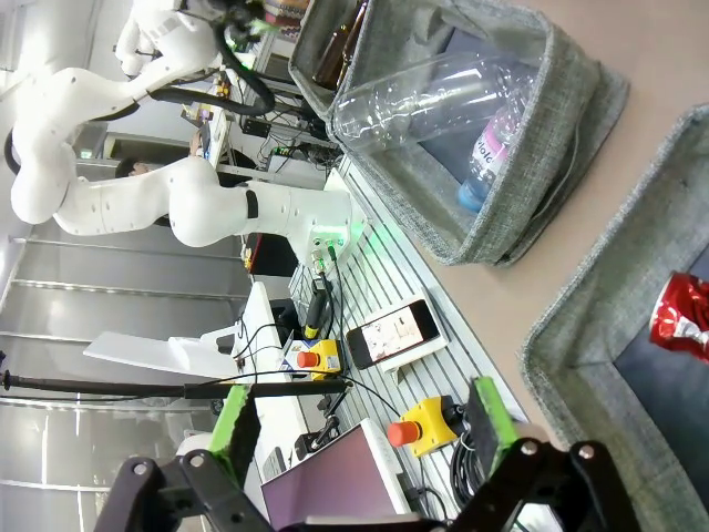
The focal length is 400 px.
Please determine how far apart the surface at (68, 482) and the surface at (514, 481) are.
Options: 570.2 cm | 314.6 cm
314.6 cm
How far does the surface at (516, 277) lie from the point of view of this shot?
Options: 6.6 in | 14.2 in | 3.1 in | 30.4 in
14.2 in
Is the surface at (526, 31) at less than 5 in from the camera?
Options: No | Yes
No
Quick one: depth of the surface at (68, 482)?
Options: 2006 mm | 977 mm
2006 mm
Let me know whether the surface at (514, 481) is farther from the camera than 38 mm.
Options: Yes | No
Yes
